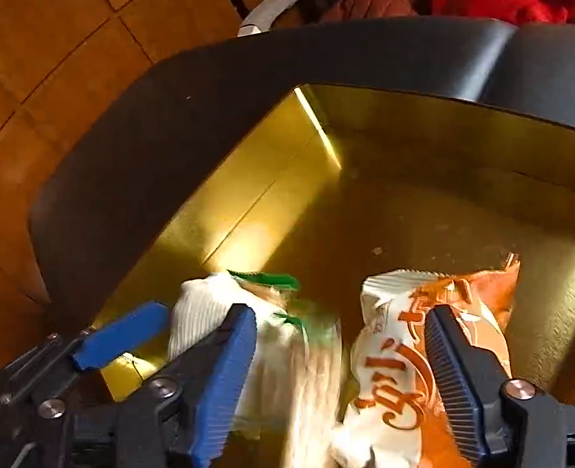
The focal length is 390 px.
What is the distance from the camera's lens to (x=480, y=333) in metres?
0.13

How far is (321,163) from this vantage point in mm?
327

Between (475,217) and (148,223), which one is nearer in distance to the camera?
(475,217)

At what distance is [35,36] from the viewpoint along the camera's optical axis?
2.618ft

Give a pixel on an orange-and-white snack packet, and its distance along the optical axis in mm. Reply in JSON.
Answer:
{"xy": [398, 393], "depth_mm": 134}

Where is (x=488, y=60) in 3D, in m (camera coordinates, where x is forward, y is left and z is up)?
(0.312, -0.189, 0.167)

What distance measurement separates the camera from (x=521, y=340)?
0.17 metres

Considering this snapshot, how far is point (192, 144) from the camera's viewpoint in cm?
48.2

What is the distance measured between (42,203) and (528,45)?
87.7cm

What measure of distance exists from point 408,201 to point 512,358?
0.427ft

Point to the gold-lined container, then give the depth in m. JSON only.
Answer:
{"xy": [563, 203], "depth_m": 0.194}

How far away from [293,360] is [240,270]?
0.15 m

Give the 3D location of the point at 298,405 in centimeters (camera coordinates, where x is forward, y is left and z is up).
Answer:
(15.6, -0.3, -7.3)

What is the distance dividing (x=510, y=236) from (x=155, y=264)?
9.76 inches

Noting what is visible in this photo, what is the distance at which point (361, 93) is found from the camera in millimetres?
270

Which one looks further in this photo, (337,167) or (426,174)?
(337,167)

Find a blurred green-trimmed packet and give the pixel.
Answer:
(305, 412)

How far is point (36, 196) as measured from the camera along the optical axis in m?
0.78

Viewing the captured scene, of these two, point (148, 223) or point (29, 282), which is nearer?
point (148, 223)

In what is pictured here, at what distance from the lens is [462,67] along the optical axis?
32.1 cm
